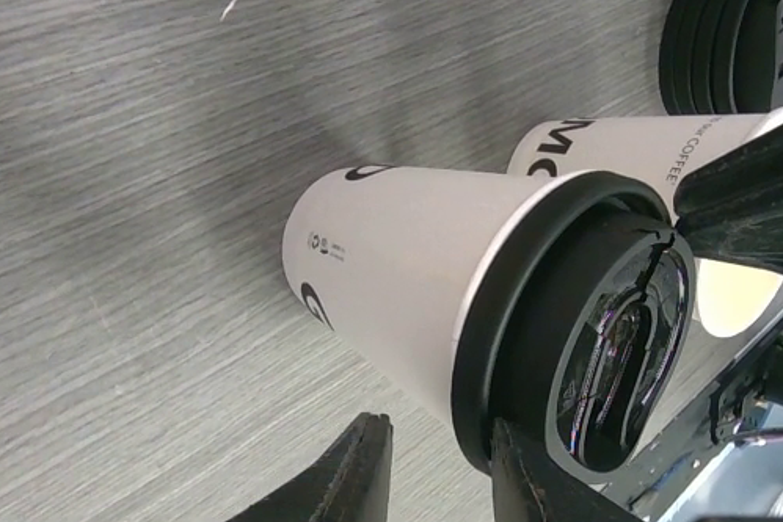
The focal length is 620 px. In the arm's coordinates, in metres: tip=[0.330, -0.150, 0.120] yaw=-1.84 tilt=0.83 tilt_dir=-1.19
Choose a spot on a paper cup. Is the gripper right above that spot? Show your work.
Paper cup: pixel (655, 149)
Where the gripper would land: (438, 423)
Error right in the image ≈ 0.133 m
Error up in the image ≈ 0.052 m
Image right, in the arm's axes = (cos(yaw), sin(yaw)) = (cos(-1.84), sin(-1.84)) = (-0.266, -0.964)
Image up, in the arm's axes = (-sin(yaw), cos(yaw)) = (0.964, -0.266)
Move = error right × image right + error up × image up = 0.133 × (-0.266, -0.964) + 0.052 × (0.964, -0.266) = (0.015, -0.142) m
New position = tip + move = (0.330, -0.150) + (0.015, -0.142) = (0.345, -0.292) m
Length of the move = √(0.015² + (-0.142)²) = 0.143 m
Lined up (within 0.02 m)? 0.143 ≥ 0.02, so no
